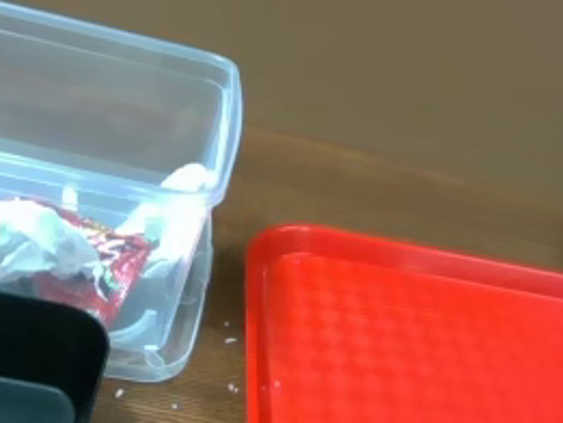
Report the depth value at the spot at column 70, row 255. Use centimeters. 29.7 centimeters.
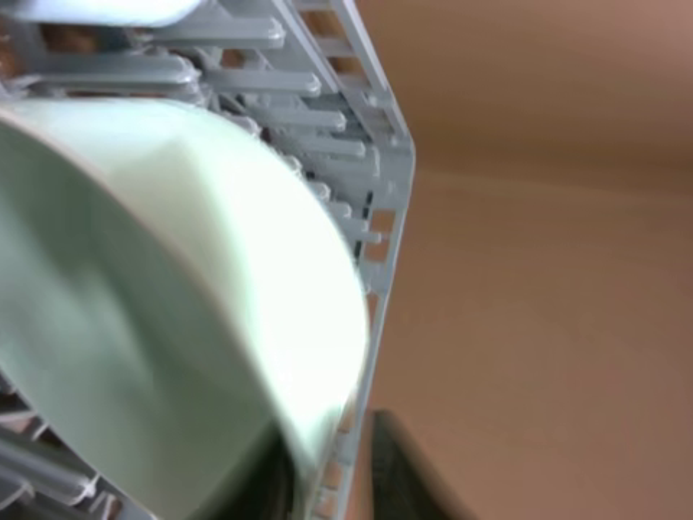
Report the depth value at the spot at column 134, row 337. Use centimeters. 14.8 centimeters.
